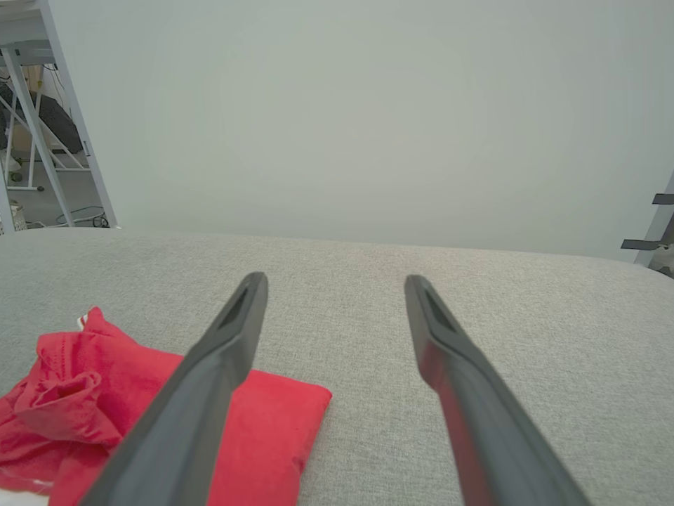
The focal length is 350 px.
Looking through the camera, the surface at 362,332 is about 31 centimeters away.
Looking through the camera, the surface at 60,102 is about 220 centimeters away.
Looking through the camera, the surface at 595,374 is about 28 centimeters away.
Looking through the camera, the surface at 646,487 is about 20 centimeters away.
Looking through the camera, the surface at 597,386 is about 27 centimeters away.
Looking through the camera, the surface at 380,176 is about 68 centimeters away.
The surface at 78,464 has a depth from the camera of 19 centimeters.
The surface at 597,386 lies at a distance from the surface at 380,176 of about 50 centimeters.
